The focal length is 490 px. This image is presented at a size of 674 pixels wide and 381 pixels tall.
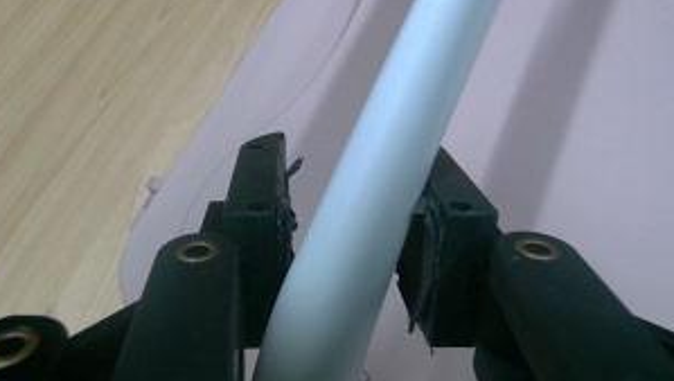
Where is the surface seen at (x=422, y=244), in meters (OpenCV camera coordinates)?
(0.016, 0.010, 0.091)

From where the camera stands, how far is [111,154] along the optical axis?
0.321 m

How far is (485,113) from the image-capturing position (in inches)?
7.79

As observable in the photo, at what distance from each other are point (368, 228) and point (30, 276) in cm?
28.9

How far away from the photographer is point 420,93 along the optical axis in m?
0.088

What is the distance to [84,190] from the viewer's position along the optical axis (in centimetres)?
31.0

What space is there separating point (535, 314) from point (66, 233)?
306 mm

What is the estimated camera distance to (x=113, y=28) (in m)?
0.360

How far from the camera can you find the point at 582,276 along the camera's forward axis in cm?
7.5

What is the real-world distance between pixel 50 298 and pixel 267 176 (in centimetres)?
25.4

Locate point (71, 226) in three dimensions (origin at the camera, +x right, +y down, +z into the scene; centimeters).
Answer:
(-17.0, 2.3, 30.1)

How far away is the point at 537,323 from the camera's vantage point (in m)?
0.066

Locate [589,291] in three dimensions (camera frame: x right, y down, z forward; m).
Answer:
(0.036, 0.014, 0.071)

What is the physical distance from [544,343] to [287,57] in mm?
163

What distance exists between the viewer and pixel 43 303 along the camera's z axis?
11.16 inches

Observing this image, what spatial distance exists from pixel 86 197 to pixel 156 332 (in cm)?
28.6

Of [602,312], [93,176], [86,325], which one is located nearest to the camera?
[602,312]

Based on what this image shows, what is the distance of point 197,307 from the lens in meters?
0.065

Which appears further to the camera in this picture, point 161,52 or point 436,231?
point 161,52

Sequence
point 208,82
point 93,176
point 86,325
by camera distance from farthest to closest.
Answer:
point 208,82 → point 93,176 → point 86,325

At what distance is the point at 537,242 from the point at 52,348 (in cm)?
7.3

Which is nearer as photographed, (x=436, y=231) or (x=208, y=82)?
(x=436, y=231)

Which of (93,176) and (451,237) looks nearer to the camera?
(451,237)
